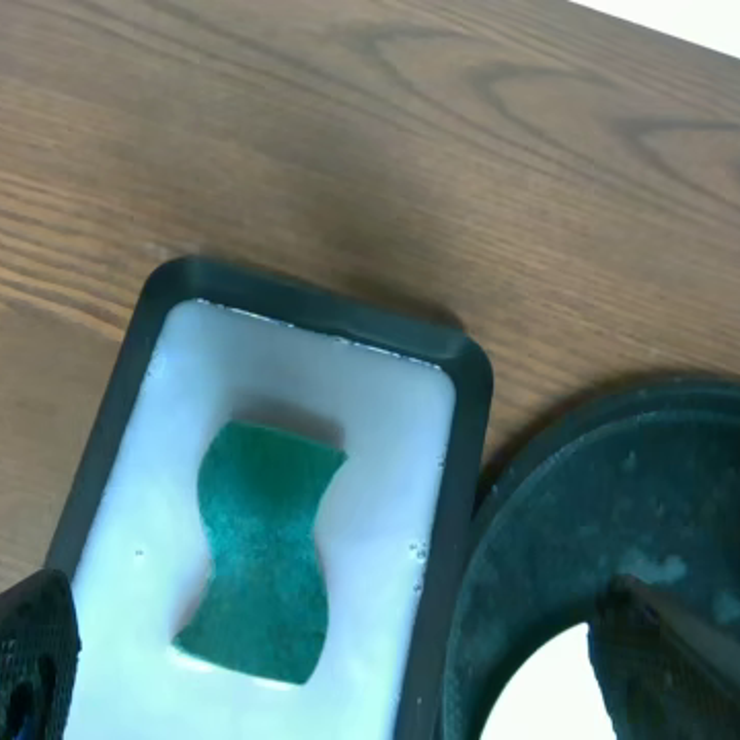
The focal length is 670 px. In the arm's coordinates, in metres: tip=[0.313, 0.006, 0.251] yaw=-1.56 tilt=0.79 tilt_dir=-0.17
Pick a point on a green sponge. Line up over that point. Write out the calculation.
Green sponge: at (255, 630)
Going straight down, the gripper lands at: (244, 596)
Gap right in the image ≈ 0.006 m
Gap up in the image ≈ -0.014 m
Image right, in the arm's axes = (cos(yaw), sin(yaw)) = (cos(-1.56), sin(-1.56)) = (0.011, -1.000)
Image up, in the arm's axes = (-sin(yaw), cos(yaw)) = (1.000, 0.011)
Move = gap right × image right + gap up × image up = 0.006 × (0.011, -1.000) + (-0.014) × (1.000, 0.011) = (-0.014, -0.006) m
Target = tip + move = (0.313, 0.006) + (-0.014, -0.006) = (0.299, 0.000) m
Distance to move = √((-0.014)² + (-0.006)²) = 0.015 m
Lined up to begin with (within 0.02 m)? 0.015 < 0.02, so yes
